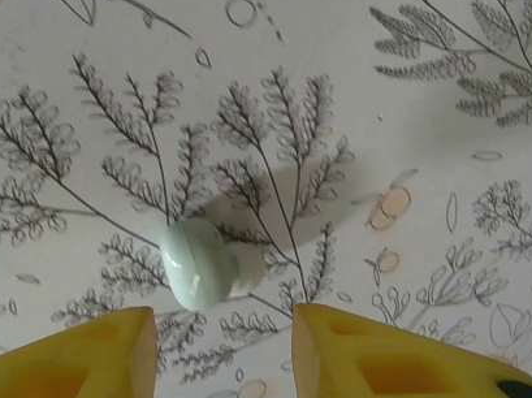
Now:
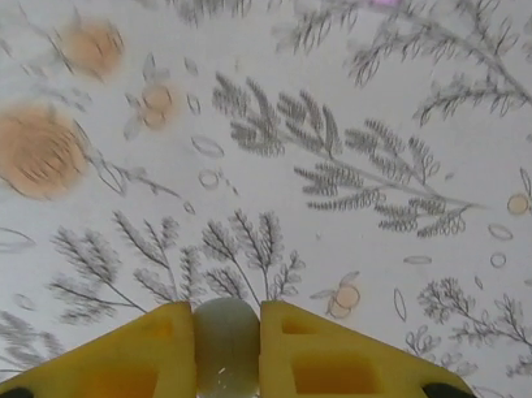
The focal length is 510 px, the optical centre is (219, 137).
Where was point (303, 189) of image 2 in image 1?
[376, 43]
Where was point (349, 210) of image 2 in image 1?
[427, 81]
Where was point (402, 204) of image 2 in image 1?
[491, 79]
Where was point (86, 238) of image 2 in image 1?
[20, 101]
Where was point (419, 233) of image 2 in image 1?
[499, 120]
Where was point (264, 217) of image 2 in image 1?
[314, 84]
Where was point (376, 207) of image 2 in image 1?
[460, 80]
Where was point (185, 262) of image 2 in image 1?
[186, 148]
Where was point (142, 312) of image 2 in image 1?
[110, 224]
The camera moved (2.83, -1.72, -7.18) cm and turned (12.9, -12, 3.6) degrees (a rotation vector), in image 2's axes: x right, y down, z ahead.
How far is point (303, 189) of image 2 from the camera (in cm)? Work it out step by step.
Same point in image 1: (376, 43)
Lens distortion: small
Corrected for the turn = (376, 43) rotated by (-12.9, 12, -3.6) degrees = (496, 142)
Shift in x = 496 - 303 = 193 px
Pixels from centre = 496 - 219 = 277 px
Depth = (focal length * move right - pixels from centre * move ahead) / shift = (510 * 2.83 - 277 * (-7.18)) / 193 = (1443.3 - (-1988.86)) / 193 = 3432.16 / 193 = 17.8 cm
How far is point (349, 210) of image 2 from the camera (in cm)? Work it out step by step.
Same point in image 1: (427, 81)
Lens distortion: small
Corrected for the turn = (427, 81) rotated by (-12.9, 12, -3.6) degrees = (564, 179)
Shift in x = 564 - 349 = 215 px
Pixels from centre = 564 - 219 = 345 px
Depth = (focal length * move right - pixels from centre * move ahead) / shift = (510 * 2.83 - 345 * (-7.18)) / 215 = (1443.3 - (-2477.1)) / 215 = 3920.4 / 215 = 18.2 cm
